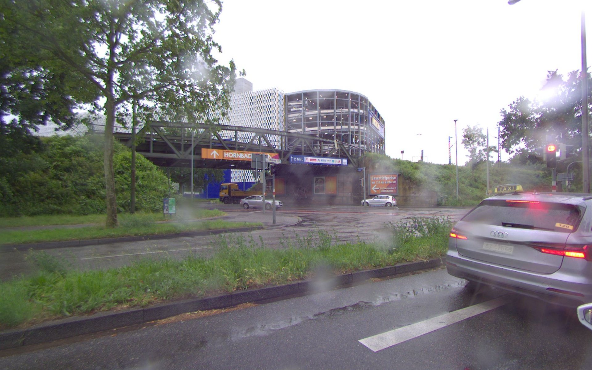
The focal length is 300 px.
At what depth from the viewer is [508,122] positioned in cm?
5648

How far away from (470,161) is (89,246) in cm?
5080

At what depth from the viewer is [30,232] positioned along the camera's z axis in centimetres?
1062

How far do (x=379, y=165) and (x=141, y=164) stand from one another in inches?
1128

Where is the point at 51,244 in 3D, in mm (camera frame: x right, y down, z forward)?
(-7501, 1685, 9220)

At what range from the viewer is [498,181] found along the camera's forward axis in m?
50.4

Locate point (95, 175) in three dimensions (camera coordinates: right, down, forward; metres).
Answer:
(-14.85, -0.79, 22.26)

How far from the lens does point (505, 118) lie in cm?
5545

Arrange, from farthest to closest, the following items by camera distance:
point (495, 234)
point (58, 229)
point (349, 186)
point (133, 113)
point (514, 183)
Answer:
point (514, 183) → point (349, 186) → point (133, 113) → point (58, 229) → point (495, 234)

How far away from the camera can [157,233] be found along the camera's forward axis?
1094cm

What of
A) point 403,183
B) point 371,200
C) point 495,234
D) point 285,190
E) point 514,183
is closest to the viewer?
point 495,234

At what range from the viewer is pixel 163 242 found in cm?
1119

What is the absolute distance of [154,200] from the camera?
21654mm

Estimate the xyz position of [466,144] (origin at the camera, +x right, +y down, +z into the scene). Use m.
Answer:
(26.80, -6.49, 48.40)

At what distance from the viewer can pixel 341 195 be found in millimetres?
43018

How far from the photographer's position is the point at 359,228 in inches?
476

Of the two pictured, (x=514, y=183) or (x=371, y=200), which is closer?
(x=371, y=200)

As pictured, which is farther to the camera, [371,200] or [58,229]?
[371,200]

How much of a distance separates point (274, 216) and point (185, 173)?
5250cm

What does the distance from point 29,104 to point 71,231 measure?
871 centimetres

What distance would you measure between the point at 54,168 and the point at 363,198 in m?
27.9

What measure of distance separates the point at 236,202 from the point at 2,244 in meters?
24.4
